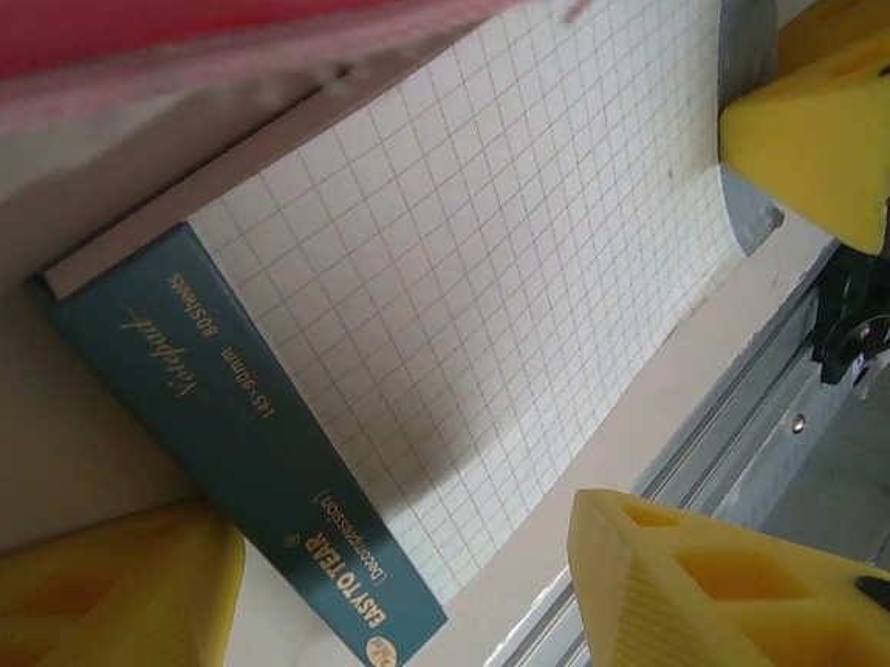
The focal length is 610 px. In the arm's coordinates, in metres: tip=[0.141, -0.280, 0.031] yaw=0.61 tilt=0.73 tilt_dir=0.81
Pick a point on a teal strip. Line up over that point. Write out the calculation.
Teal strip: pixel (209, 404)
Where the gripper would land: (385, 506)
Offset right in the picture ≈ -0.026 m
Offset up in the picture ≈ 0.027 m
Picture right, in the arm's axes = (cos(yaw), sin(yaw)) = (cos(0.61), sin(0.61)) = (0.820, 0.573)
Picture up, in the arm's axes = (-sin(yaw), cos(yaw)) = (-0.573, 0.820)
Move = offset right · picture right + offset up · picture up = -0.026 · (0.820, 0.573) + 0.027 · (-0.573, 0.820) = (-0.037, 0.007) m
Target = tip + move = (0.141, -0.280) + (-0.037, 0.007) = (0.104, -0.273) m
Distance to move = √((-0.037)² + 0.007²) = 0.038 m
Lined up before the move (within 0.02 m)? 0.038 ≥ 0.02, so no
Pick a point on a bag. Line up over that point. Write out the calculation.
Bag: pixel (209, 2)
Where the gripper would land: (385, 506)
Offset right in the picture ≈ -0.021 m
Offset up in the picture ≈ 0.072 m
Picture right, in the arm's axes = (cos(yaw), sin(yaw)) = (cos(0.61), sin(0.61)) = (0.820, 0.573)
Picture up, in the arm's axes = (-sin(yaw), cos(yaw)) = (-0.573, 0.820)
Move = offset right · picture right + offset up · picture up = -0.021 · (0.820, 0.573) + 0.072 · (-0.573, 0.820) = (-0.058, 0.047) m
Target = tip + move = (0.141, -0.280) + (-0.058, 0.047) = (0.083, -0.233) m
Distance to move = √((-0.058)² + 0.047²) = 0.075 m
Lined up before the move (within 0.02 m)? 0.075 ≥ 0.02, so no
